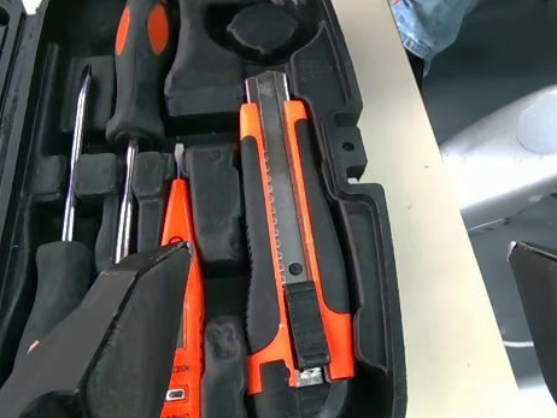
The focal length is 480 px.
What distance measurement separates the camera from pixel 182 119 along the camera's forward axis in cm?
22.1

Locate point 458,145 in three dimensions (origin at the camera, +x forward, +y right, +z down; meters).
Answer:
(0.441, 0.169, -0.060)

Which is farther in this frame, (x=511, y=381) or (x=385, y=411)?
(x=511, y=381)

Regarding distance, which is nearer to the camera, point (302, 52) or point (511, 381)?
point (511, 381)

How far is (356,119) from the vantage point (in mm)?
205

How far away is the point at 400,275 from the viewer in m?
0.194

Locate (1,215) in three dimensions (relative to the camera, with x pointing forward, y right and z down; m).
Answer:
(0.183, -0.102, 0.002)

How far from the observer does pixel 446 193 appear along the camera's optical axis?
0.695 ft

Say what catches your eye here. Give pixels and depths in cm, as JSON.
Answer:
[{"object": "black-and-orange utility knife", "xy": [289, 269], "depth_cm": 16.8}]

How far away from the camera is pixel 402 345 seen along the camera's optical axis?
153mm

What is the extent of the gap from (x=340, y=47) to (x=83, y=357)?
19.2 cm

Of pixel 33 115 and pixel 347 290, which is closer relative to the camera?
pixel 347 290

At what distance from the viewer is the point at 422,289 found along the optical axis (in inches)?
7.50

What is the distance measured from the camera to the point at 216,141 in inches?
8.70

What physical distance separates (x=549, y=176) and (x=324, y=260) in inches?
11.56

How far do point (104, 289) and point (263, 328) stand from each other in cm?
8.9

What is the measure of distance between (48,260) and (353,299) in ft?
0.362

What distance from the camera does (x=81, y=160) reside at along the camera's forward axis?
20.1 cm
